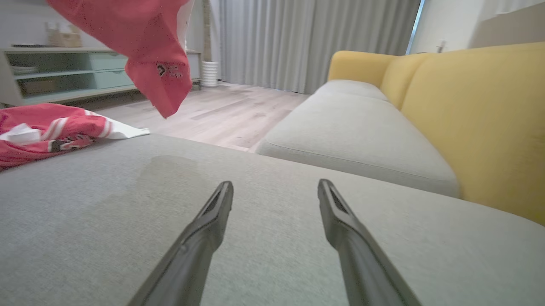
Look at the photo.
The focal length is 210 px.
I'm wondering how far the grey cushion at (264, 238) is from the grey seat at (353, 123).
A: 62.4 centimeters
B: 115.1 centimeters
A
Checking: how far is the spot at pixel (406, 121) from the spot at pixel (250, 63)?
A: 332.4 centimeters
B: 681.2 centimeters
A
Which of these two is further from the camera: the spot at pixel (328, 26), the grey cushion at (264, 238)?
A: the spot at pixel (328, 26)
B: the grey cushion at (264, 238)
A
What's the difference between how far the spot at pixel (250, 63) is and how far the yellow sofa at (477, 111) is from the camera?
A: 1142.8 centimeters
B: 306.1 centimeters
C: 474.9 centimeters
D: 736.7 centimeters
B
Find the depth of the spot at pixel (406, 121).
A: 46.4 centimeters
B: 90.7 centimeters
B
